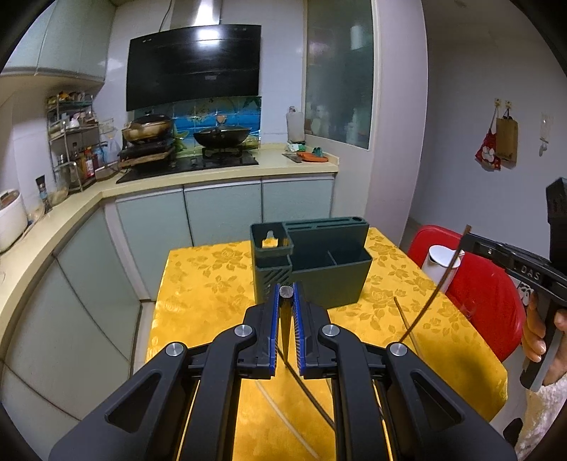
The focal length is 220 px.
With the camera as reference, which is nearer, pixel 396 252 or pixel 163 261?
pixel 396 252

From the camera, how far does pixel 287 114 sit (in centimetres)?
131.2

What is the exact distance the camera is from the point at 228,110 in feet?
4.054

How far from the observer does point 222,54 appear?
3.031 feet

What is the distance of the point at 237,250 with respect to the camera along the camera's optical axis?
57.8 cm

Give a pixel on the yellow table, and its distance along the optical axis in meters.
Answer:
(198, 284), 0.458 meters

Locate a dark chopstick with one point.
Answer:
(285, 333)

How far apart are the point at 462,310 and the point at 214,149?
1.330 metres

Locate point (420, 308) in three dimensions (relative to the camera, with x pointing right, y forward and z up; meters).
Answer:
(0.304, 0.395, -0.161)

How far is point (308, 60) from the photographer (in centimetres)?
111.9

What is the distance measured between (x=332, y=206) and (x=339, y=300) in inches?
32.59

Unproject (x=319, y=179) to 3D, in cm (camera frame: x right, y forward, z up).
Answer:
(18.5, 106.4, 28.4)

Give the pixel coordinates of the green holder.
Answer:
(319, 262)

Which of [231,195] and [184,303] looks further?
[231,195]

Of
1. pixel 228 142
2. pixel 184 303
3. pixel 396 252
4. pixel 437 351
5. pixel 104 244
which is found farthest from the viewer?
pixel 228 142

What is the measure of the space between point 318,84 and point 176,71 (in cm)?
86.2

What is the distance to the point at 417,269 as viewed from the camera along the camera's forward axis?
51.3cm

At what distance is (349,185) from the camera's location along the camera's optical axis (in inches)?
38.49

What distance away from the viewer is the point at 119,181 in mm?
855

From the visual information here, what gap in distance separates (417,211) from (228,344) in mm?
2541
